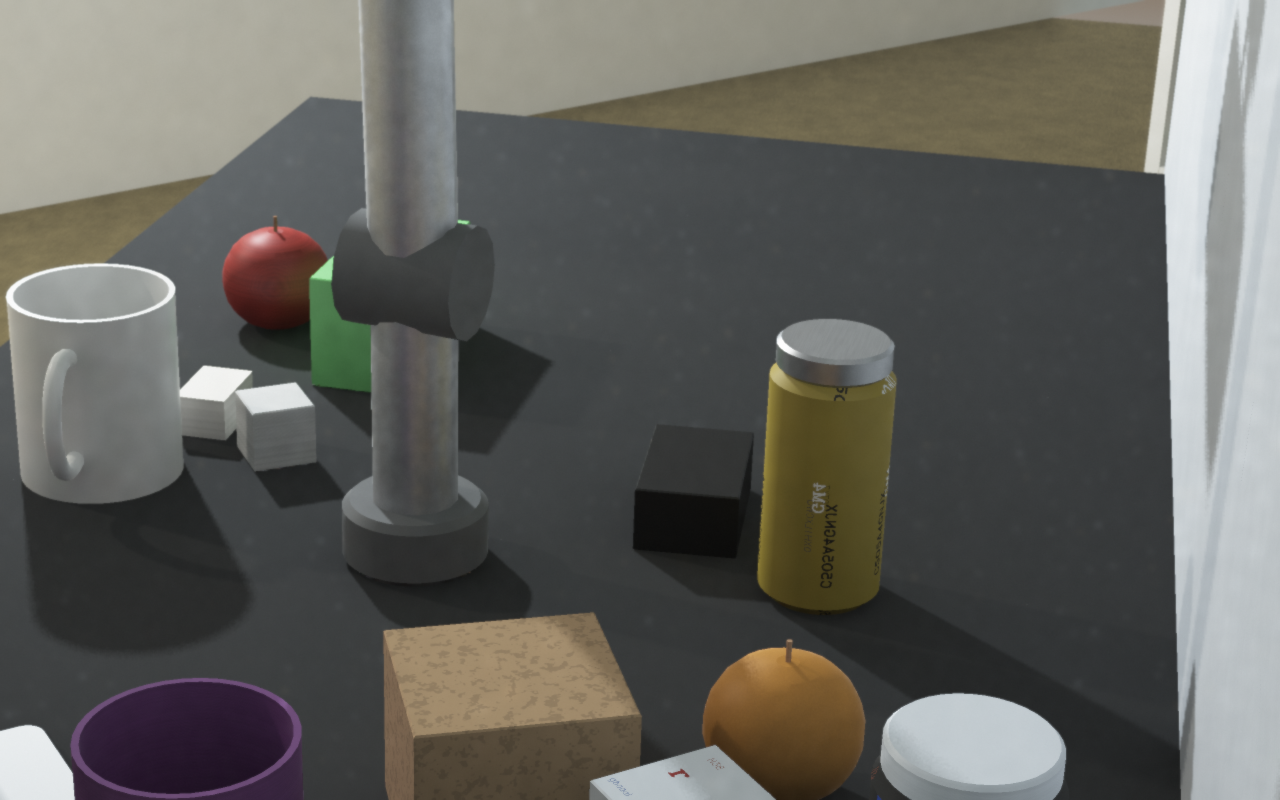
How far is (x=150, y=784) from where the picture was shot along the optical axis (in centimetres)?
94.8

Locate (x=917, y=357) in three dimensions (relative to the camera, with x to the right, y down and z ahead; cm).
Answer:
(18.1, -2.8, 150.6)

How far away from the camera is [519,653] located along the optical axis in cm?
97.4

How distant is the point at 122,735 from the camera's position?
3.050 feet

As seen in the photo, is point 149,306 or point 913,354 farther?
point 913,354

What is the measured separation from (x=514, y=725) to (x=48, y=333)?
44.1cm

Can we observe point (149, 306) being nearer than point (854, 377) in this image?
No

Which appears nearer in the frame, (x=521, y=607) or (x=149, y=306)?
(x=521, y=607)

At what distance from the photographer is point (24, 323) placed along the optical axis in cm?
123.8

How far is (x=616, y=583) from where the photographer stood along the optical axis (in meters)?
1.204

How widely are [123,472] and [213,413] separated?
3.62 inches

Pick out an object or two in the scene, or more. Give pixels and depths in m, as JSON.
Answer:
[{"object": "box", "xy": [505, 710], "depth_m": 0.931}, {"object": "jar", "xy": [826, 466], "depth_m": 1.140}]

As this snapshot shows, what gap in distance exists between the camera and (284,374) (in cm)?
144.5

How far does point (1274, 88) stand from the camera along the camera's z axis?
958mm

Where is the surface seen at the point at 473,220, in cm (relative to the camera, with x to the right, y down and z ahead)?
(-12.5, -13.4, 172.7)

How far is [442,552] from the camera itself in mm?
1185

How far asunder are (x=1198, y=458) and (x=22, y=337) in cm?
62.2

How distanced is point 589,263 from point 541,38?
9.438ft
